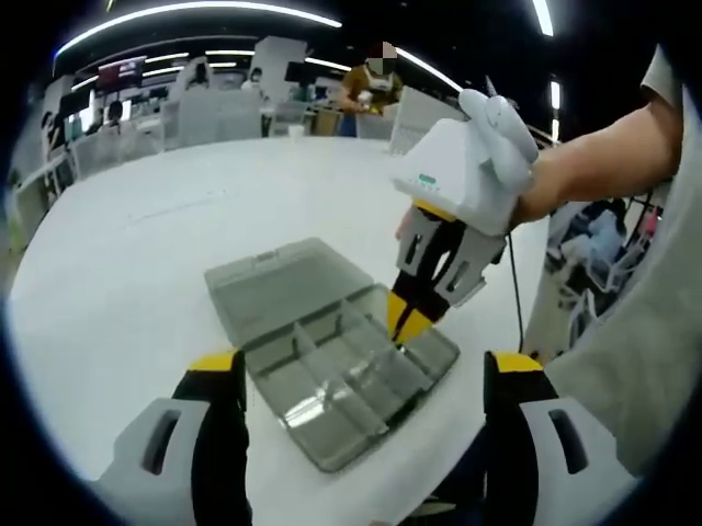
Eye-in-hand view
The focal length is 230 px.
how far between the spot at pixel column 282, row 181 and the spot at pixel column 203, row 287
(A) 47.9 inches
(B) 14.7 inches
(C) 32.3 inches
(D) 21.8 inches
B

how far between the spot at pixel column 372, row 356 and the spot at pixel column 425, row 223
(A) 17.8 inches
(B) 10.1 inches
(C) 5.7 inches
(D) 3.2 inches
C

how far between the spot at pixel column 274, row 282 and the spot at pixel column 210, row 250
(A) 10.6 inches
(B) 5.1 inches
B

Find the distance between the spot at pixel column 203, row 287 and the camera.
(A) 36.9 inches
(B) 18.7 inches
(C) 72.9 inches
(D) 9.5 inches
D

